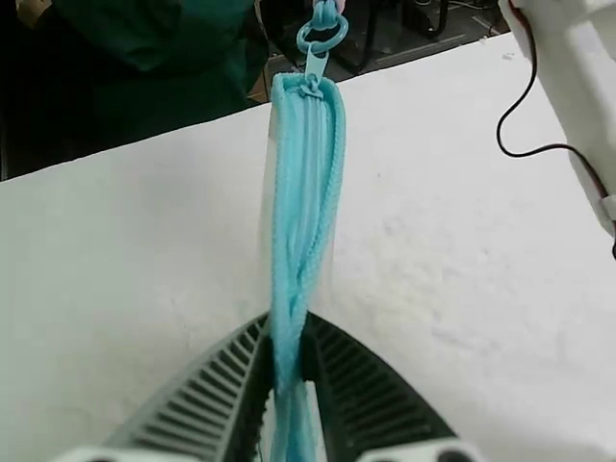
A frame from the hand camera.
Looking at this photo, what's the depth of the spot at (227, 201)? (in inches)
18.2 inches
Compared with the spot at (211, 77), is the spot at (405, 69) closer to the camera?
yes
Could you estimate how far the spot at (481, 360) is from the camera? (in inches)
13.8 inches
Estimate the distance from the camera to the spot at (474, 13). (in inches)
76.8 inches
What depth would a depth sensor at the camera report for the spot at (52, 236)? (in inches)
17.5 inches
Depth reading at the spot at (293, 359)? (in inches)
4.8 inches
